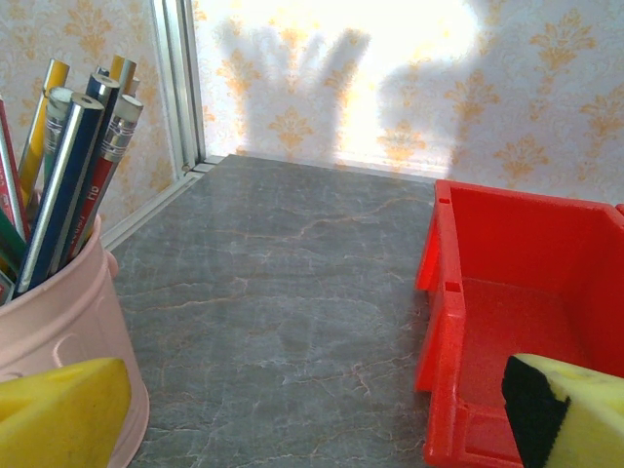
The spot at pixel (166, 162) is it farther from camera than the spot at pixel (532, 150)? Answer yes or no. Yes.
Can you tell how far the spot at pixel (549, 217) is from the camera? 27 cm.
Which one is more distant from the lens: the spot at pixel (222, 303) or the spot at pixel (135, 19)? The spot at pixel (135, 19).
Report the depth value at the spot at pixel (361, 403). 21 cm.
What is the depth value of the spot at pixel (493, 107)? 43 cm.
